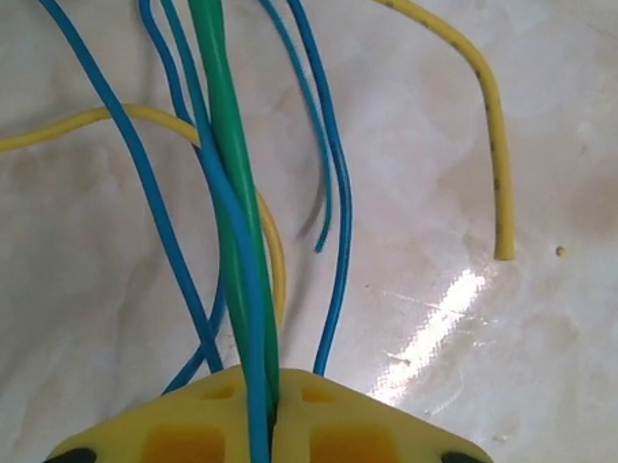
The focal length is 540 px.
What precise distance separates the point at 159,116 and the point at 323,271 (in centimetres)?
5.9

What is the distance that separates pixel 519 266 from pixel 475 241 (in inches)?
0.58

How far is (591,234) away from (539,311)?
27 millimetres

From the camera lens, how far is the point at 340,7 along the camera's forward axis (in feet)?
0.47

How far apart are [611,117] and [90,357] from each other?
16.0cm

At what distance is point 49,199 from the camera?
5.12 inches

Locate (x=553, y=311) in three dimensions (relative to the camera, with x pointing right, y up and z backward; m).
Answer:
(0.069, -0.022, -0.159)

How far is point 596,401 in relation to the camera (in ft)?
0.54

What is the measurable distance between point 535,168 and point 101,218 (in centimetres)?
12.1

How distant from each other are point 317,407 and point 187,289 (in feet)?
0.22

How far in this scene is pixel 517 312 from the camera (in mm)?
157

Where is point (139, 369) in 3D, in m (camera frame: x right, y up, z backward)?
(-0.044, -0.035, -0.136)

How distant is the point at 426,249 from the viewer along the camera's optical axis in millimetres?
151

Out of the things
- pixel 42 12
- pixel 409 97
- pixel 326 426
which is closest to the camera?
pixel 326 426

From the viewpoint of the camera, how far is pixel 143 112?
0.438 feet

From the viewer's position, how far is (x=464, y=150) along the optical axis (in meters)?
0.15

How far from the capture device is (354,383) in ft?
0.49

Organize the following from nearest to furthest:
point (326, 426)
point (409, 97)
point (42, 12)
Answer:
point (326, 426), point (42, 12), point (409, 97)

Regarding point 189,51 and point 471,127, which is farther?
point 471,127

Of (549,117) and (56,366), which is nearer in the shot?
(56,366)

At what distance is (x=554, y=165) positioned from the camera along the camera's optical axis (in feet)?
0.52

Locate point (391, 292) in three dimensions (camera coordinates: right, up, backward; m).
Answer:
(0.022, -0.016, -0.149)

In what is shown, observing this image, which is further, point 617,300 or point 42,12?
point 617,300
